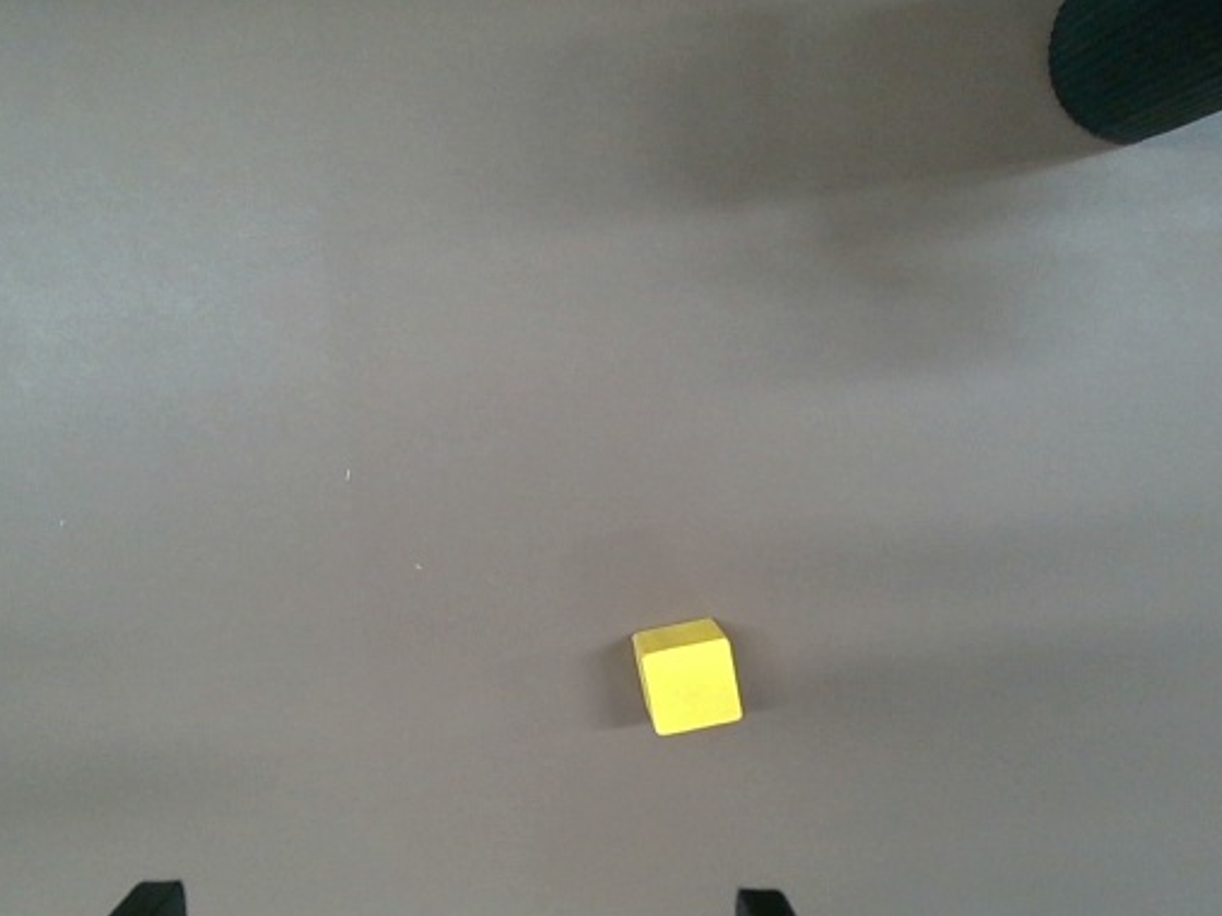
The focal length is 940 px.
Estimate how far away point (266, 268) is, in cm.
52.1
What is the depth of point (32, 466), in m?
0.543
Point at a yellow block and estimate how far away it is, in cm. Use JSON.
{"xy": [688, 678], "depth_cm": 52.3}
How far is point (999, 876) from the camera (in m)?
0.598
